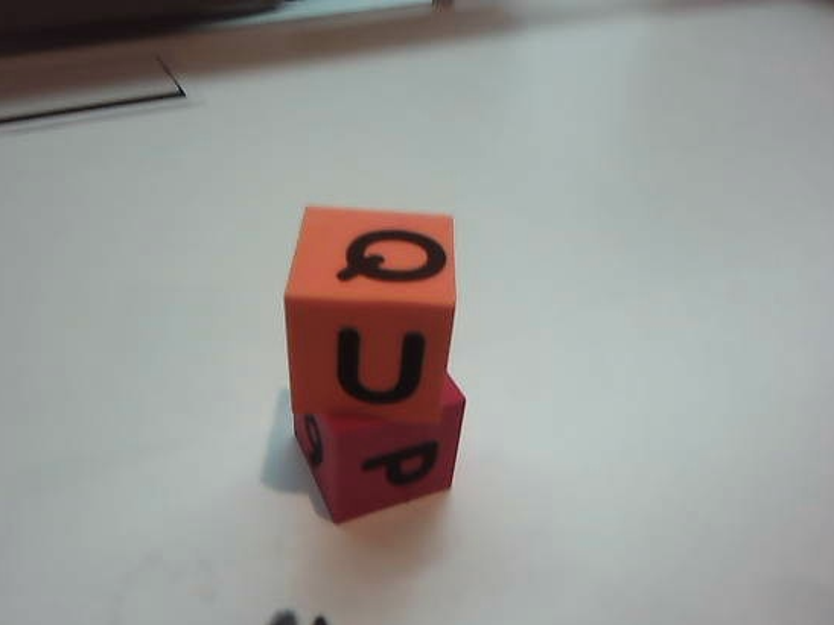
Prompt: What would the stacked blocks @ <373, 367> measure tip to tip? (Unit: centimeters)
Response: ~11.5 centimeters.

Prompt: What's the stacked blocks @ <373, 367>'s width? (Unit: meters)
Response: ~0.053 meters.

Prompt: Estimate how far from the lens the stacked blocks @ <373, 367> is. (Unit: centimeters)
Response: ~22.4 centimeters.

